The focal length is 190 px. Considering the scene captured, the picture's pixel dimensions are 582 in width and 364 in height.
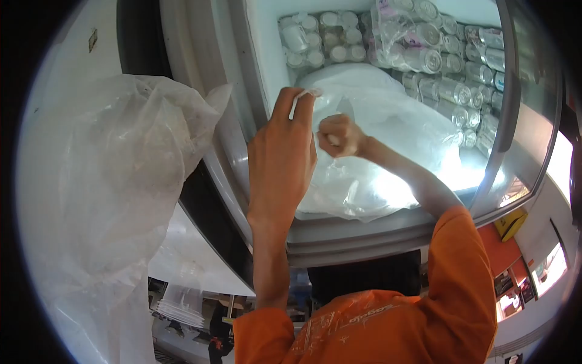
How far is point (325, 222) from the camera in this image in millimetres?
346

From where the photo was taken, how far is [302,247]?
305 millimetres

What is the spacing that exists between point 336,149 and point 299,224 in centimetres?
15.1

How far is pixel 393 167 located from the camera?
0.970 feet

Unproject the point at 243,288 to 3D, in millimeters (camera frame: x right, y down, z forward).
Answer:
(-99, 214, 324)

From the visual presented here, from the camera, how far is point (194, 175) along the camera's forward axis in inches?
11.25

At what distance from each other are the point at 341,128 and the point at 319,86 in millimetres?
450

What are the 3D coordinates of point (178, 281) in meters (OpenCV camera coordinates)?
(-0.205, 0.175, 0.252)

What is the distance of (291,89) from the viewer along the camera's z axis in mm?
164

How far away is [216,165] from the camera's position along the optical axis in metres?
0.18

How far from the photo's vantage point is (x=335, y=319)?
23.8 centimetres

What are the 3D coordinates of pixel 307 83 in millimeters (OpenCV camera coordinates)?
(61, -387, 654)

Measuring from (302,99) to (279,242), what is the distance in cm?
14.8

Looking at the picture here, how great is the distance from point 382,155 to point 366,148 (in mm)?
31

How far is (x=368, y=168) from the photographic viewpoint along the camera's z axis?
1.105 ft

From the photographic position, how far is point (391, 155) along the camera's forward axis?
0.30 m
